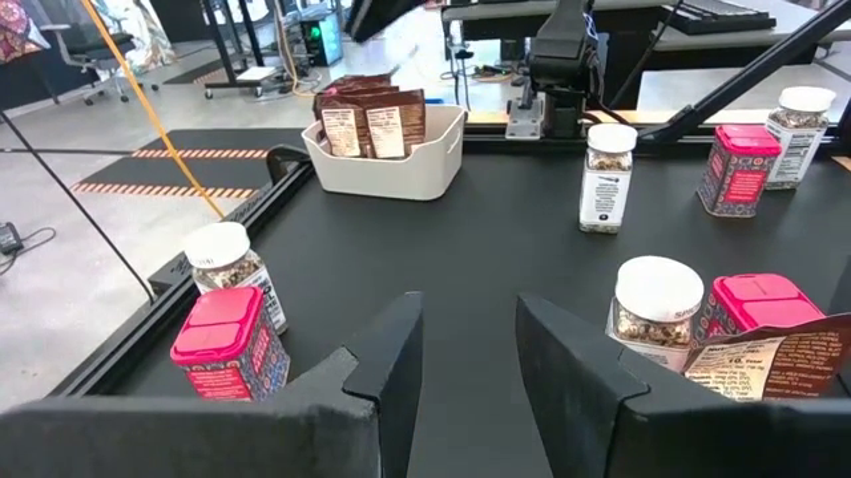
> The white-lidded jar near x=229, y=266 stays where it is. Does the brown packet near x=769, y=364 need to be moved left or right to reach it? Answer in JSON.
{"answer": "left"}
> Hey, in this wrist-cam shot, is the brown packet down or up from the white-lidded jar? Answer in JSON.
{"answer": "down"}
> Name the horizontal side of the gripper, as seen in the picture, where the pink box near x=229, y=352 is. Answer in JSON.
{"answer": "left"}
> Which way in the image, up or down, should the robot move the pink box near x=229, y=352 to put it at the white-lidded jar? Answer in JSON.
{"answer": "up"}
